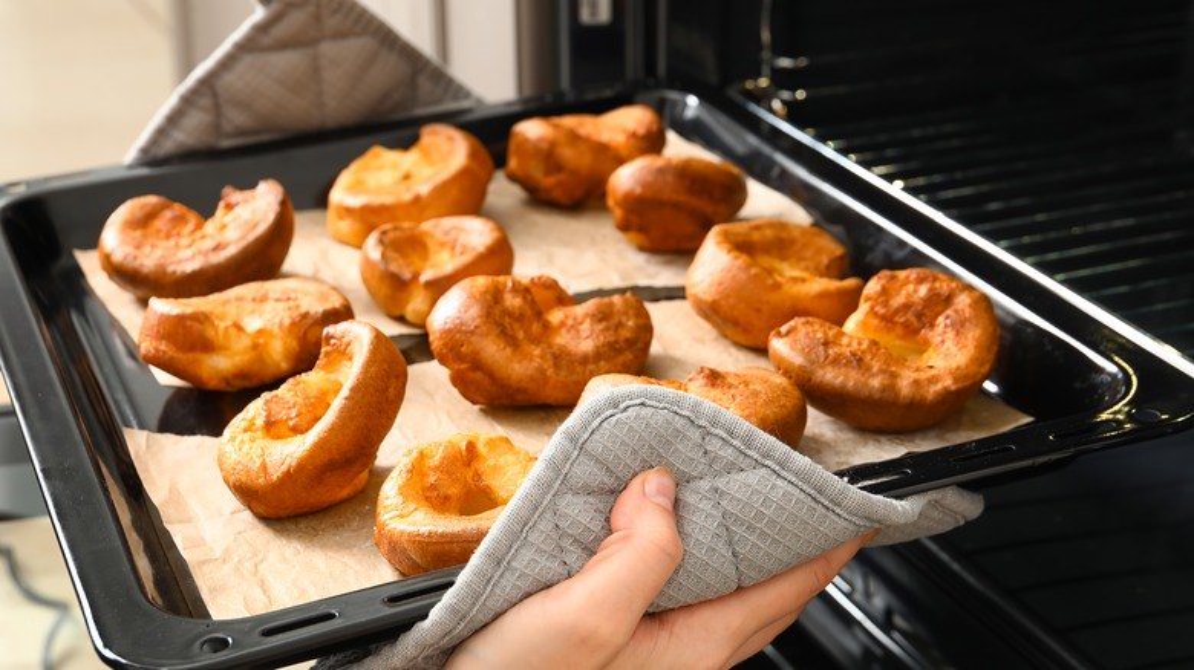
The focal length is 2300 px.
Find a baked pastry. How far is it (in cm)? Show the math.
Location: (893, 351)
Endpoints: (786, 375), (997, 329)
Span in pixels = √((997 − 786)² + (375 − 329)²) = 216 px
Real span ≈ 8.0 cm
Distance = focal length × real span ÷ span in pixels = 2300 × 8.0 ÷ 216 = 85.2 cm
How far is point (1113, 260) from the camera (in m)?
0.984
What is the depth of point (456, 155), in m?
1.015
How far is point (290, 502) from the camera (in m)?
0.791
